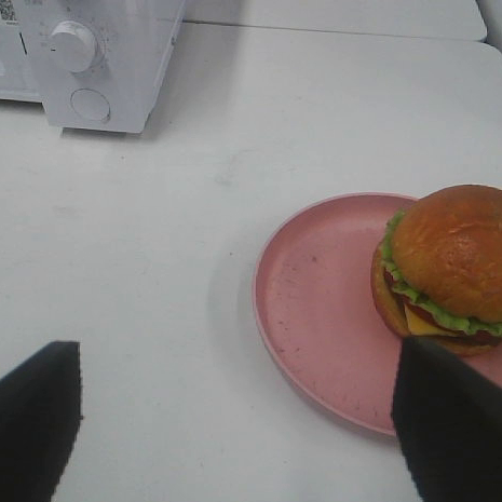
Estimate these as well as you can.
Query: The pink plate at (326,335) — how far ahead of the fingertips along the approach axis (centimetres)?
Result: Approximately 24.3 centimetres
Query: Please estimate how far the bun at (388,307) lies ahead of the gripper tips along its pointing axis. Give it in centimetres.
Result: Approximately 24.1 centimetres
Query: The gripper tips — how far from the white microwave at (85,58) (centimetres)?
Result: Approximately 39.0 centimetres
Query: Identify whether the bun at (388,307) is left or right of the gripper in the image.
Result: Right
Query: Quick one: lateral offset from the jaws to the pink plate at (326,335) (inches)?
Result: 2.8 inches to the right
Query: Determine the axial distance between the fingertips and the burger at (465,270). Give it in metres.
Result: Approximately 0.208 metres
